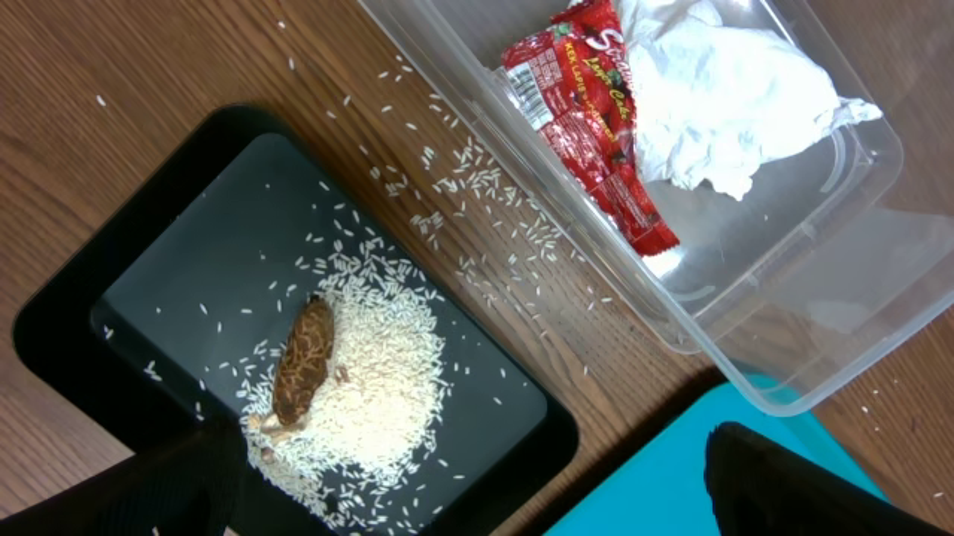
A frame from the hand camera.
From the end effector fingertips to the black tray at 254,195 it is 238 millimetres.
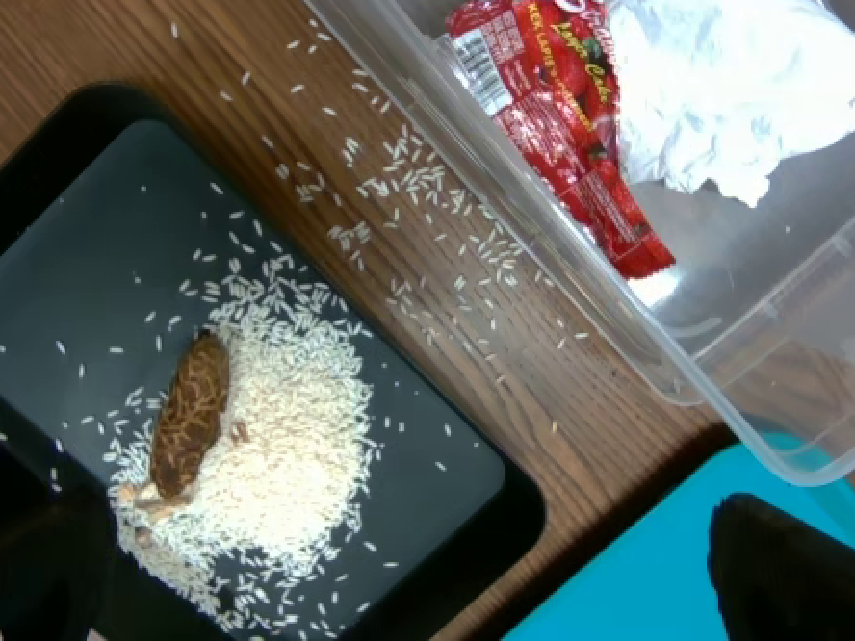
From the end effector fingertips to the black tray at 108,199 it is 242 millimetres.
